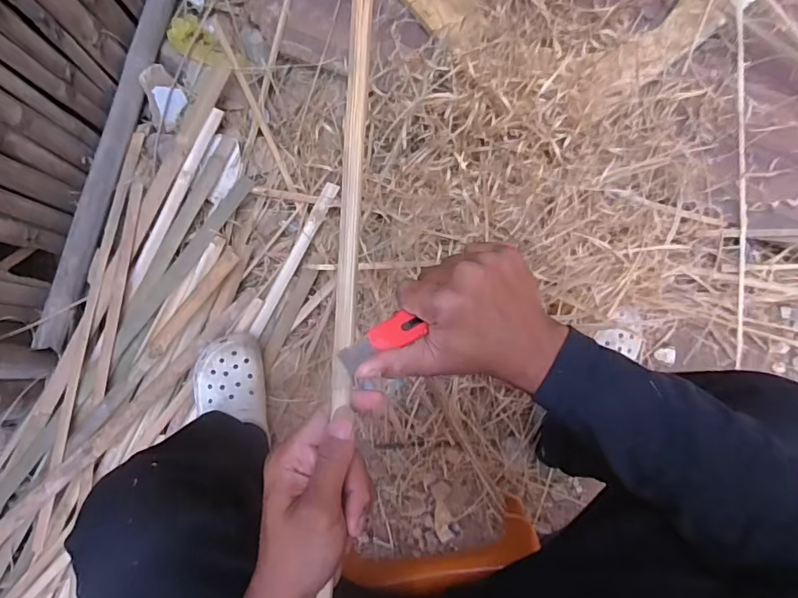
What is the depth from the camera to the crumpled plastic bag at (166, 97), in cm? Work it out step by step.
Edges: (153, 63), (174, 129)
Real span parallel to the image plane ≈ 11.6 cm
Apparent span = √((174 - 153)² + (129 - 63)²) = 69 px
Focal length ≈ 500 px
Distance from the camera = focal length · real span / apparent span = 500 · 11.6 / 69 = 84.1 cm
